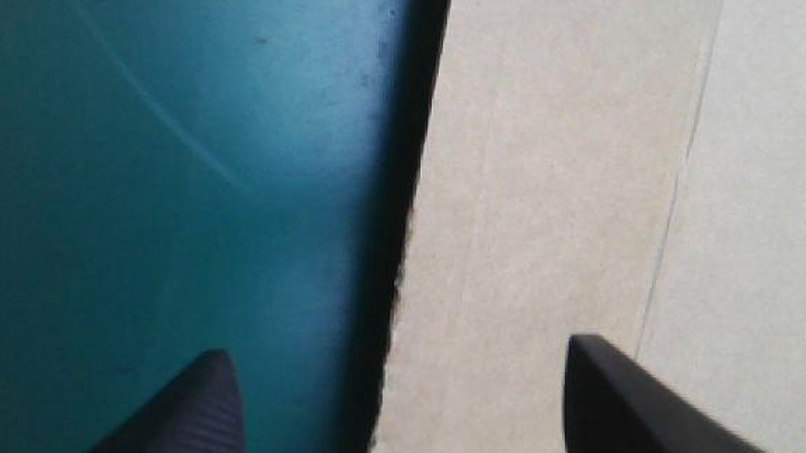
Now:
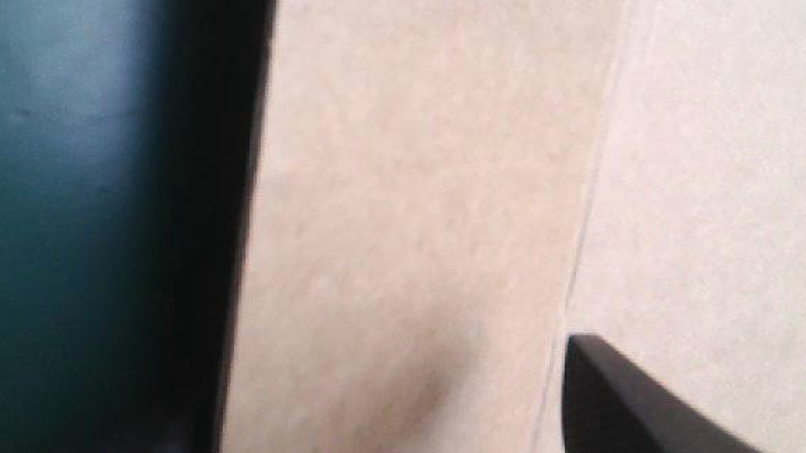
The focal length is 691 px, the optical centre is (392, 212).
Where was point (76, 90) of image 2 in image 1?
out of view
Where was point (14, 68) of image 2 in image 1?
out of view
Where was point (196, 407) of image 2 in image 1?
on the gripper
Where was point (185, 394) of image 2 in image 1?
on the gripper
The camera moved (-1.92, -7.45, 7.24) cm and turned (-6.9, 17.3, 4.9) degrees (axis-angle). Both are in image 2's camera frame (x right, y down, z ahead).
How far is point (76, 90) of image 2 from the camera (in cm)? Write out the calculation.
Match in image 1: out of view, so can't triangulate
Depth by eye ≈ 10.3 cm
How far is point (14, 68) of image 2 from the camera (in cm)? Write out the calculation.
Match in image 1: out of view, so can't triangulate
Depth by eye ≈ 9.8 cm
